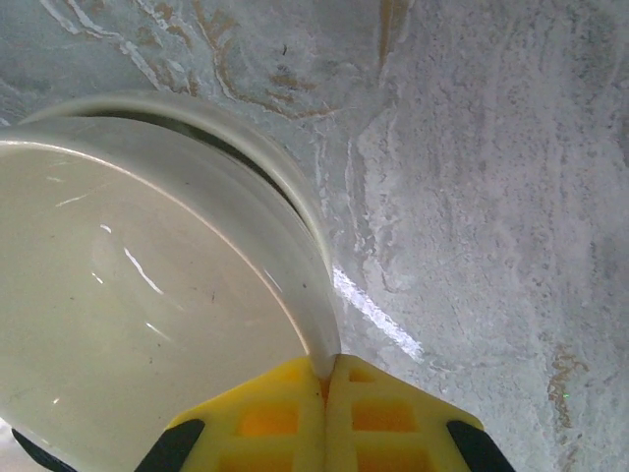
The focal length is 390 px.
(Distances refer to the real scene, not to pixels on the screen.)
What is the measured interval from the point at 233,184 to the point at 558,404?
24.2 centimetres

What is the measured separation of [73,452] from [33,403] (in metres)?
0.020

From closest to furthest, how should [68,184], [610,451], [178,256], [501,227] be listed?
[68,184] → [178,256] → [501,227] → [610,451]

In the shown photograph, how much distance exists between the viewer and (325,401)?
6.9 cm

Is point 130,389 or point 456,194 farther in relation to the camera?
point 456,194

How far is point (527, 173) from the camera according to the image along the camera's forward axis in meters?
0.162

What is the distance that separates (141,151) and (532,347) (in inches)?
8.42

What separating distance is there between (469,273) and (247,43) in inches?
5.58

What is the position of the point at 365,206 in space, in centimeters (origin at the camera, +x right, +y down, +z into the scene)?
(2.1, -1.3, 17.4)

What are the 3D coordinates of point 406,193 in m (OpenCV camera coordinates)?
(0.038, -0.019, 0.170)

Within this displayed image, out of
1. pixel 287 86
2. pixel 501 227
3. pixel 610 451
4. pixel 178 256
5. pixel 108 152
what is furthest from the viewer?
pixel 610 451

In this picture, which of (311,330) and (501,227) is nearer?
(311,330)

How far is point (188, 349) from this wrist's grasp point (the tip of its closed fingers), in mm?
66

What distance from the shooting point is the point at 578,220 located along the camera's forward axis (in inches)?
6.70

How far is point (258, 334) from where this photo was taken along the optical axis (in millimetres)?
132

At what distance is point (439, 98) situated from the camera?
15.0cm

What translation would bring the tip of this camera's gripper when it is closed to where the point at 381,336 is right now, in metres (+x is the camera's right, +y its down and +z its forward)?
(0.033, 0.019, 0.117)

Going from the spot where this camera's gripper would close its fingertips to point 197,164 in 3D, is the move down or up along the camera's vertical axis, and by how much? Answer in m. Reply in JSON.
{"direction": "up", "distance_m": 0.050}

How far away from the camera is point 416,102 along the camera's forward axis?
0.497 feet

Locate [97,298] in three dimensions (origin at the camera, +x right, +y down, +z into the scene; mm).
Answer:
(-76, 21, 131)

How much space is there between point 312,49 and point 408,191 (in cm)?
7.0

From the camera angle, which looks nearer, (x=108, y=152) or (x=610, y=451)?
(x=108, y=152)

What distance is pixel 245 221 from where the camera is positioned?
0.254 feet

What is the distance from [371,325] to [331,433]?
0.151m

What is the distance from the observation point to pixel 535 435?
0.240 metres

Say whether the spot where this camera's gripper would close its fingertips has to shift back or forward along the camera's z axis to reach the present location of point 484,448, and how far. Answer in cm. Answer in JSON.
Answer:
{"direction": "back", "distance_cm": 3.8}

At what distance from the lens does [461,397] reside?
0.228 metres
